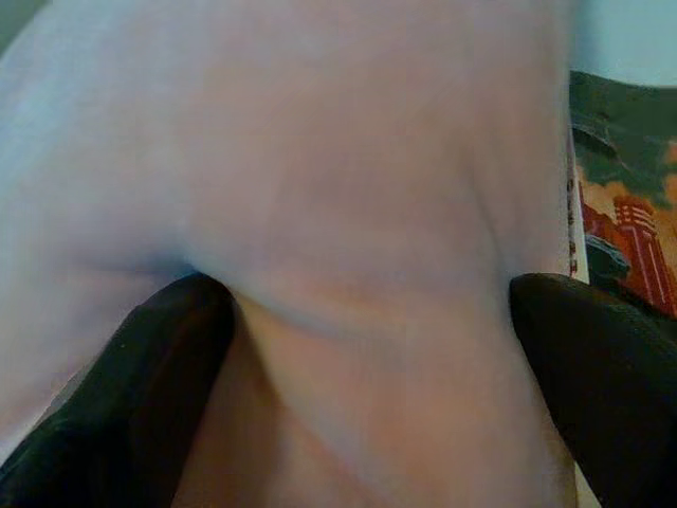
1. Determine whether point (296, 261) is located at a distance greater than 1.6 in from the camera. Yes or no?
Yes
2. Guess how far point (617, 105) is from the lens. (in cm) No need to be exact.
15 cm
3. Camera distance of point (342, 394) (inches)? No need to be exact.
3 in
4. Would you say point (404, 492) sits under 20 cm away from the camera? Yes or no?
Yes
